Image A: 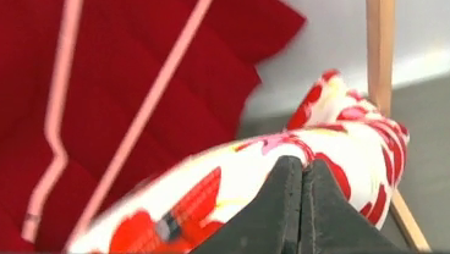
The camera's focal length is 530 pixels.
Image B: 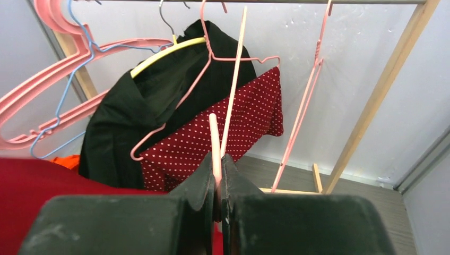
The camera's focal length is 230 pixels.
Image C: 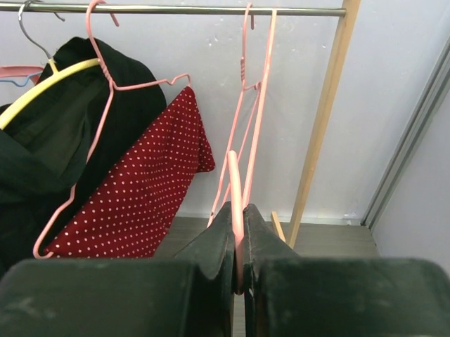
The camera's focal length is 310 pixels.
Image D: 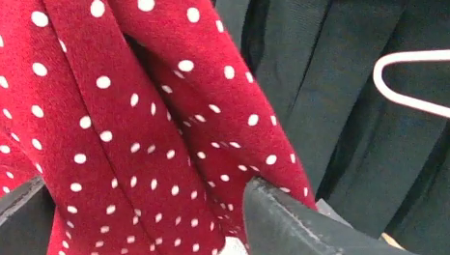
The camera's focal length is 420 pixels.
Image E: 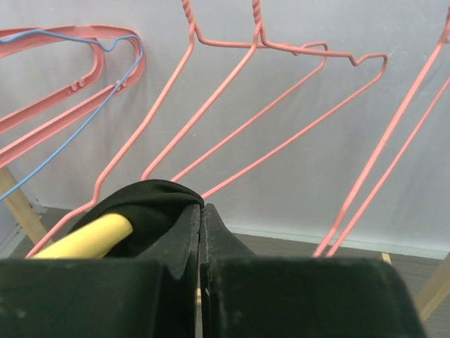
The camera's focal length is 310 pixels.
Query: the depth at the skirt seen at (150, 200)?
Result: about 14.1 centimeters
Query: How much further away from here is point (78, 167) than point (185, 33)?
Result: about 21.1 centimeters
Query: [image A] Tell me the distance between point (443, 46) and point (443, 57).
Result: about 1.4 centimeters
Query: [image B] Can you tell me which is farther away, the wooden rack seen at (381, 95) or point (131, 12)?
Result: point (131, 12)
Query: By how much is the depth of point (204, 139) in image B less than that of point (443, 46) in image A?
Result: 21.5 centimeters
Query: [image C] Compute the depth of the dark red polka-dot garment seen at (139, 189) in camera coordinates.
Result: about 48.1 centimeters
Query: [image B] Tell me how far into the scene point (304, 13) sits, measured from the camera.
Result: about 51.0 centimeters
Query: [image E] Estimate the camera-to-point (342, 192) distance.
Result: about 57.8 centimeters
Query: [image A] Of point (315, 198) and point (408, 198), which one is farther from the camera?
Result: point (408, 198)
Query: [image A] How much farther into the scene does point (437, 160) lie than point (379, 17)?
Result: about 23.8 centimeters
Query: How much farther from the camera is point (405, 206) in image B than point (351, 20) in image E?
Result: 29.3 centimeters
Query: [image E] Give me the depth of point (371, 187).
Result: about 55.9 centimeters
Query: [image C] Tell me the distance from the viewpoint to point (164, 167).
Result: about 55.7 centimeters
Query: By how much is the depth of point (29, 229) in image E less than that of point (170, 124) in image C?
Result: 9.2 centimeters
